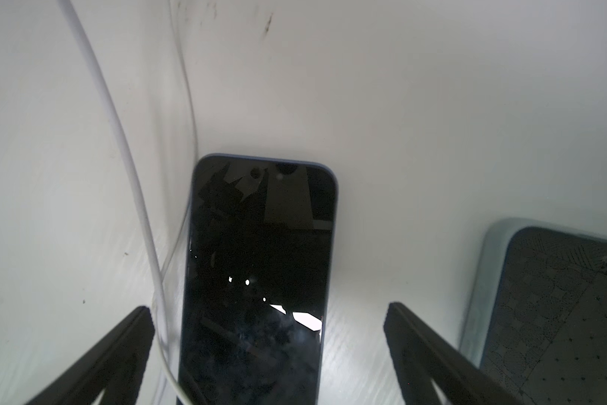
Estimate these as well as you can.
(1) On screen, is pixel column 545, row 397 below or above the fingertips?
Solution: below
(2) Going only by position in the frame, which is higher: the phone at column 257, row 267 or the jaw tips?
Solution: the phone at column 257, row 267
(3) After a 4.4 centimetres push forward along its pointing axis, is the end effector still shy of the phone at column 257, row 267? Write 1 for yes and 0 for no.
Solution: 0
